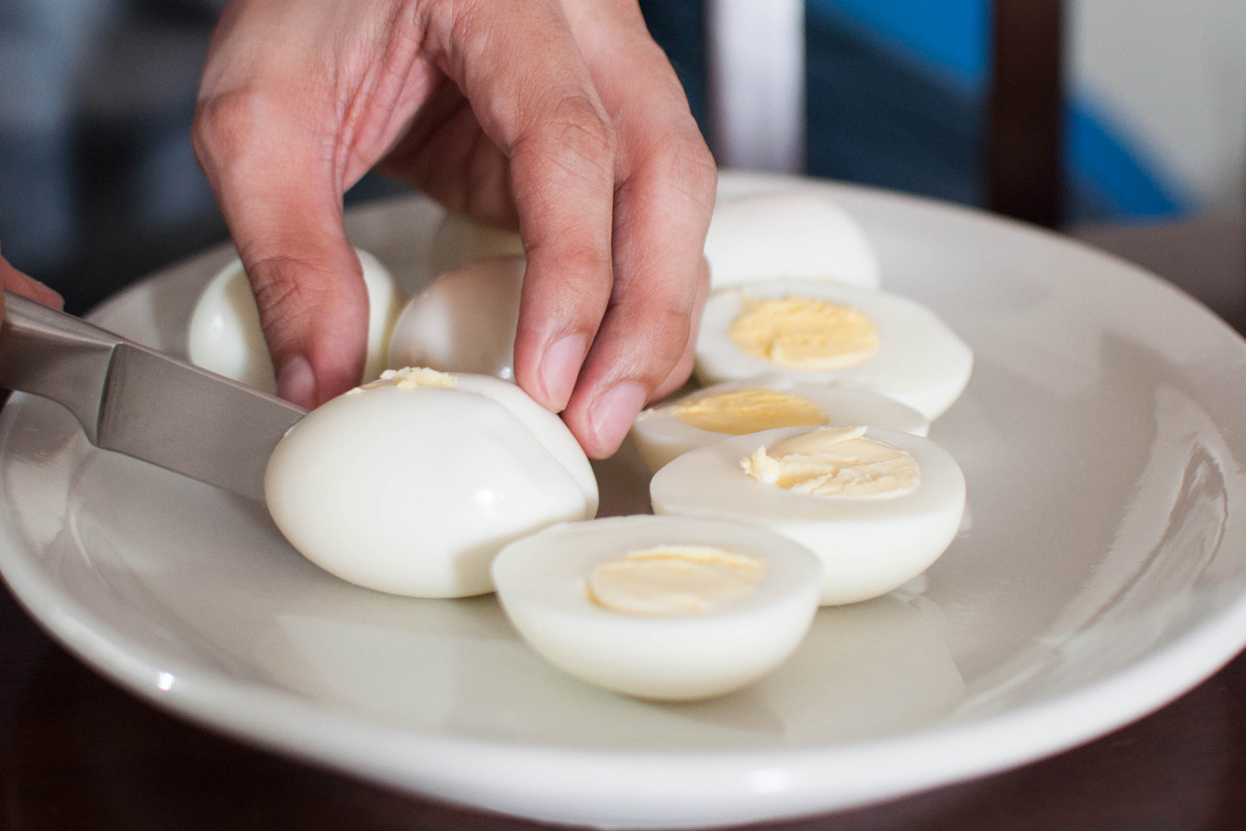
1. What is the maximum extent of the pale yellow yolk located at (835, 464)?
The longest measurement of the pale yellow yolk located at (835, 464) is around 28 mm.
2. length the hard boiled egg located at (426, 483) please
End to end, the hard boiled egg located at (426, 483) spans about 50 mm.
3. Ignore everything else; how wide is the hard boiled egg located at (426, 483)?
To fit around the hard boiled egg located at (426, 483), the fingers should spread 35 mm.
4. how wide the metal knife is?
The metal knife has a width of 18 mm.
